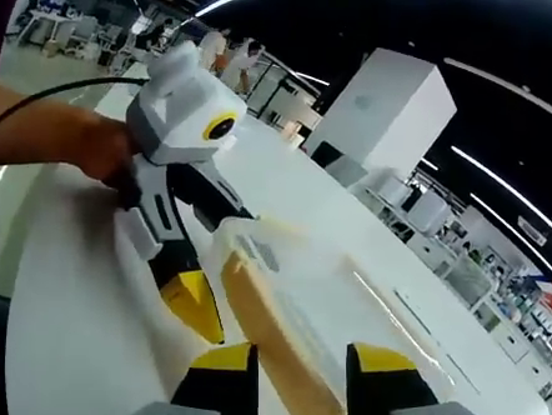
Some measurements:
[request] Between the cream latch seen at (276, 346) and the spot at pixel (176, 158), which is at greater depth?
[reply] spot at pixel (176, 158)
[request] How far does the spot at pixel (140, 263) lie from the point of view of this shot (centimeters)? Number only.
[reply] 20.9
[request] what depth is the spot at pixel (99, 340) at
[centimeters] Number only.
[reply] 12.7
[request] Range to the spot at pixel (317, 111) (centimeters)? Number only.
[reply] 397.5
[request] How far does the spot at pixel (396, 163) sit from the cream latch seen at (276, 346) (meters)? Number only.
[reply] 3.574
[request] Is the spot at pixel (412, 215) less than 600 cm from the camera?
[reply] Yep
